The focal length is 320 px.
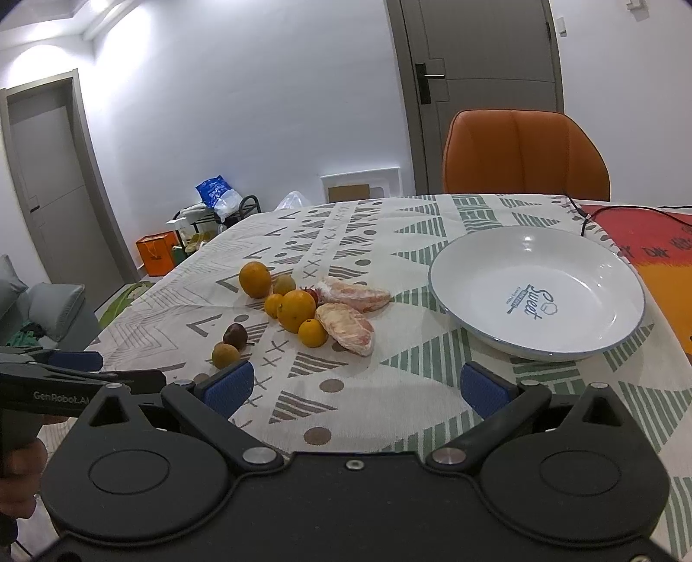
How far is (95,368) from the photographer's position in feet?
0.69

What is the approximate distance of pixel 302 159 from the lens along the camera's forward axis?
175.9 centimetres

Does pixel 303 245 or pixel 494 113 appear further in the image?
pixel 494 113

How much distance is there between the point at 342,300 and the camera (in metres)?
0.31

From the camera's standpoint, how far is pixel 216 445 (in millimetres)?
58

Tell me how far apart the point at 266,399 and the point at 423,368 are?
0.397ft

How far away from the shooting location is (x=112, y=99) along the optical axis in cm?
169.1

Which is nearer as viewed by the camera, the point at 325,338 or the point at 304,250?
the point at 325,338

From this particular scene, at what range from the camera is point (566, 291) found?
26.5 centimetres

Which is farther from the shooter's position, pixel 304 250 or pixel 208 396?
pixel 304 250

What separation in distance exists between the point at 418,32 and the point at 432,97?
0.37 metres

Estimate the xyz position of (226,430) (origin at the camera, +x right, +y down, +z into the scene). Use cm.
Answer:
(-2.9, 3.3, 6.4)

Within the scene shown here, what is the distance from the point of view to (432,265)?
28.7cm

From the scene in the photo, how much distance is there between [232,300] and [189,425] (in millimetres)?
323

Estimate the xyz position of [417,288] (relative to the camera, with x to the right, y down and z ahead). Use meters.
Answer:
(0.061, 0.003, 0.320)

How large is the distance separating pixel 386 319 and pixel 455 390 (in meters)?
0.10

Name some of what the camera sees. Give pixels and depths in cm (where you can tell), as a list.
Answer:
- red-orange mat (649, 242)
- black cable (618, 207)
- white plate (536, 294): 27.3 cm

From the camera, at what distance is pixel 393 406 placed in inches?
8.18
